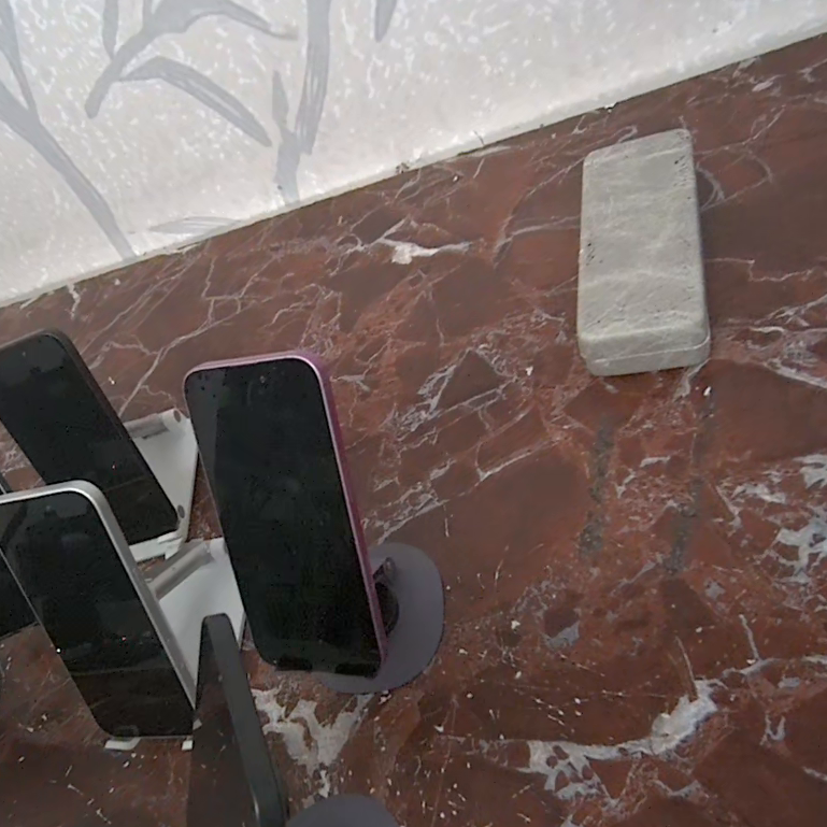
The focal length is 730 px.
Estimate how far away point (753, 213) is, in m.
0.45
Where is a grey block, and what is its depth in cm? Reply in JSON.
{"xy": [644, 326], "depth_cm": 39.3}
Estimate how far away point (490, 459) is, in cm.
43.0
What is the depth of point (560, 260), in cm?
49.4
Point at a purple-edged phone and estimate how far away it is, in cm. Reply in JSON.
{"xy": [265, 419], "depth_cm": 31.1}
